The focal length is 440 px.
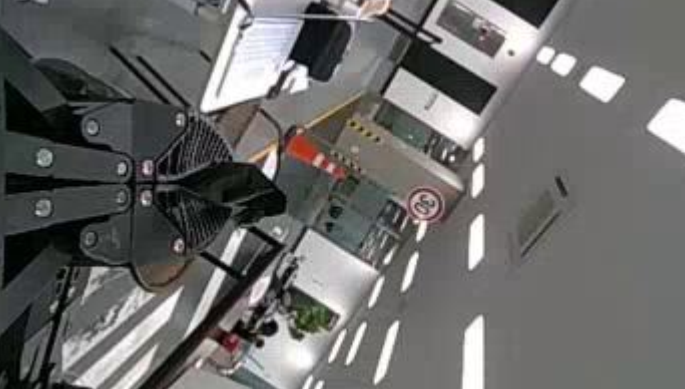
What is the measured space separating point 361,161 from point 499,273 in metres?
3.903

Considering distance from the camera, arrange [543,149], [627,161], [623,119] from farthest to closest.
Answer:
[543,149], [623,119], [627,161]

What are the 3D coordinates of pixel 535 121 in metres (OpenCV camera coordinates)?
(2.802, -1.061, 6.075)

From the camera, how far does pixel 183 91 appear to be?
2.374 m

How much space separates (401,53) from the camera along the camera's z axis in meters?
8.548

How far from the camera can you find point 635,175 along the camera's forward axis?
2.955 metres

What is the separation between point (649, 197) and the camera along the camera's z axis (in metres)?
2.677

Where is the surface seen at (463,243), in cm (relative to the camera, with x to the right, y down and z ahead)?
(172.1, 69.3, 606.3)

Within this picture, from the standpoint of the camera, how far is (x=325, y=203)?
10365 mm

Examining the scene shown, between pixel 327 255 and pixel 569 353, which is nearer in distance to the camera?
pixel 569 353

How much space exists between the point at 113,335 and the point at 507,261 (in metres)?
3.693

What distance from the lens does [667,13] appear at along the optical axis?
3914 mm

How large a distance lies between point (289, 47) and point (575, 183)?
3.357m

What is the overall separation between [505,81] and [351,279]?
587.5 cm

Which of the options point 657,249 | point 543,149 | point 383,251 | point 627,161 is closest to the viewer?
point 657,249

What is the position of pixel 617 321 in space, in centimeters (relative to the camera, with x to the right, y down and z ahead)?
(154.8, 71.7, 234.6)

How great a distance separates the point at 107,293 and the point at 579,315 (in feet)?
11.146

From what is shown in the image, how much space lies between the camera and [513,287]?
3.842 metres

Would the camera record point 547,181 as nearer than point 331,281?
Yes

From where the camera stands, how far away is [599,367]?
7.500ft

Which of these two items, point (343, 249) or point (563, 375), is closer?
point (563, 375)

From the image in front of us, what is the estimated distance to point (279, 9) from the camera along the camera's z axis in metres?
1.204

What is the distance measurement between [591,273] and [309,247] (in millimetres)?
8444
